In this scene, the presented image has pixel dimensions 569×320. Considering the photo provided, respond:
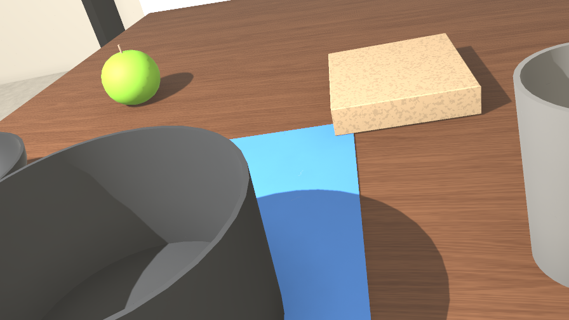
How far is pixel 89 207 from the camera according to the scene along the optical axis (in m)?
0.336

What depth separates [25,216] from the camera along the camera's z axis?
31.1 centimetres

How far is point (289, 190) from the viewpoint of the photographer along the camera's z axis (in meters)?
0.397

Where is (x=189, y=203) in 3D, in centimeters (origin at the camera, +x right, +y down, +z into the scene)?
(-6.4, 2.9, 34.2)

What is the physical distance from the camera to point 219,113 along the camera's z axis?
54.9 centimetres

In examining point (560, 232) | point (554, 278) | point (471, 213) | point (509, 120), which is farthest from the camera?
point (509, 120)

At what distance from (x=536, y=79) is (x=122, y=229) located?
0.275 meters

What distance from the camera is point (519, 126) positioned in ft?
0.820

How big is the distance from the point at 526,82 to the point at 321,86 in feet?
1.029

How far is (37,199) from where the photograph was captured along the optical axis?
1.033 feet

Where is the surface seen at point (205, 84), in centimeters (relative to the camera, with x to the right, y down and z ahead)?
(-9.8, -9.4, 63.2)

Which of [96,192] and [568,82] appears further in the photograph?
[96,192]

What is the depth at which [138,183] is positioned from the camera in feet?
1.111

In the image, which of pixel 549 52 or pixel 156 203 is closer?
pixel 549 52

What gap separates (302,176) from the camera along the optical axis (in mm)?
410

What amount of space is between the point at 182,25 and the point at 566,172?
78.0 centimetres

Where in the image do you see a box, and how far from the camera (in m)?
[401,85], 0.451 m

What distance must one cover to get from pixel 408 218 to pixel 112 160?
0.199 metres
